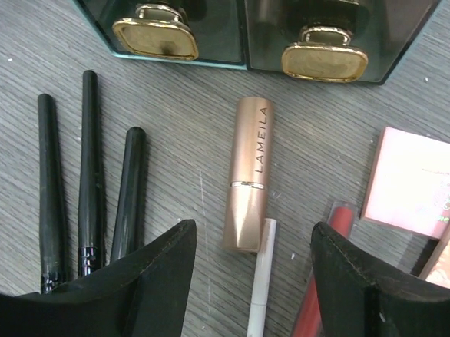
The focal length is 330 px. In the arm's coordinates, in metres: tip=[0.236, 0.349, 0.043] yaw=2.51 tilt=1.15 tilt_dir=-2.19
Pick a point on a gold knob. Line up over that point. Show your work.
Gold knob: at (154, 34)
Spot straight below the gripper: (252, 233)
Error right in the image: about -0.044 m
Error up in the image: about 0.087 m
Image right, in the arm's axes = (cos(yaw), sin(yaw)) = (cos(2.51), sin(2.51)) = (-0.807, 0.590)
Image up, in the arm's axes = (-sin(yaw), cos(yaw)) = (-0.590, -0.807)
Move = error right * image right + error up * image up = -0.044 * (-0.807, 0.590) + 0.087 * (-0.590, -0.807) = (-0.016, -0.096) m
New position = tip + move = (0.236, 0.349) + (-0.016, -0.096) = (0.220, 0.253) m
Length of the move = sqrt((-0.016)^2 + (-0.096)^2) = 0.097 m
Already lined up (within 0.02 m)? 0.097 >= 0.02, so no
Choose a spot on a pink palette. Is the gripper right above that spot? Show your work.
Pink palette: at (425, 169)
Spot straight below the gripper: (252, 233)
Error right in the image: about 0.090 m
Error up in the image: about 0.033 m
Image right, in the arm's axes = (cos(yaw), sin(yaw)) = (cos(2.51), sin(2.51)) = (-0.807, 0.590)
Image up, in the arm's axes = (-sin(yaw), cos(yaw)) = (-0.590, -0.807)
Move = error right * image right + error up * image up = 0.090 * (-0.807, 0.590) + 0.033 * (-0.590, -0.807) = (-0.092, 0.026) m
New position = tip + move = (0.236, 0.349) + (-0.092, 0.026) = (0.144, 0.375) m
Length of the move = sqrt((-0.092)^2 + 0.026^2) = 0.096 m
Lined up (within 0.02 m)? 0.096 >= 0.02, so no
